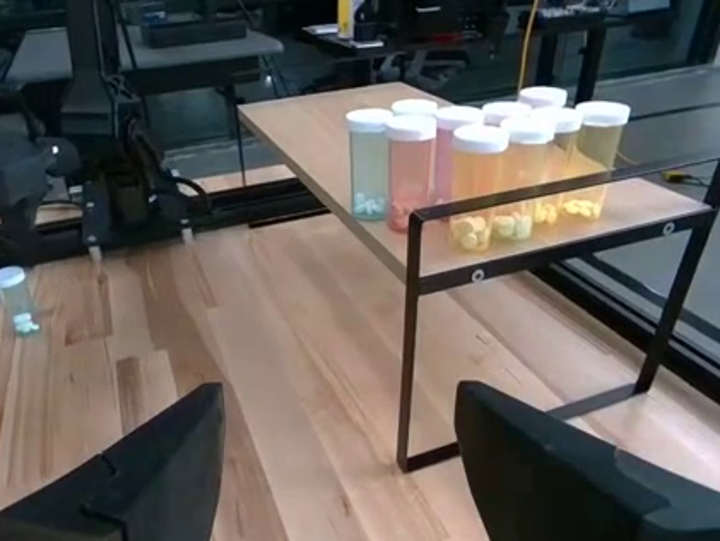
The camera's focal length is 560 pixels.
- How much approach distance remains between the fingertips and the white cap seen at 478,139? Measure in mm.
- about 183 mm
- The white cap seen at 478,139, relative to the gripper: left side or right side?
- right
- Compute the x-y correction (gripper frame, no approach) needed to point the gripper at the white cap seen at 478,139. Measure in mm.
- 76 mm right / 38 mm up
